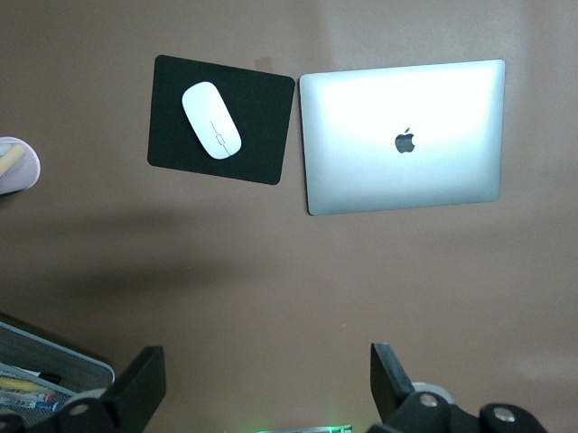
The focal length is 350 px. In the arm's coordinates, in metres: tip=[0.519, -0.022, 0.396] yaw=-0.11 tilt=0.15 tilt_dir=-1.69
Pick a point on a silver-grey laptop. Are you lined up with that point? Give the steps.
Silver-grey laptop: pixel (402, 137)
Spot straight below the gripper: (285, 199)
Gap right in the image ≈ 0.180 m
Gap up in the image ≈ 0.092 m
Image right, in the arm's axes = (cos(yaw), sin(yaw)) = (cos(-0.11), sin(-0.11)) = (0.994, -0.110)
Image up, in the arm's axes = (-sin(yaw), cos(yaw)) = (0.110, 0.994)
Move = gap right × image right + gap up × image up = 0.180 × (0.994, -0.110) + 0.092 × (0.110, 0.994) = (0.189, 0.072) m
Goal = tip + move = (0.519, -0.022) + (0.189, 0.072) = (0.708, 0.050) m
Distance to move = √(0.189² + 0.072²) = 0.202 m
Lined up (within 0.02 m)? 0.202 ≥ 0.02, so no
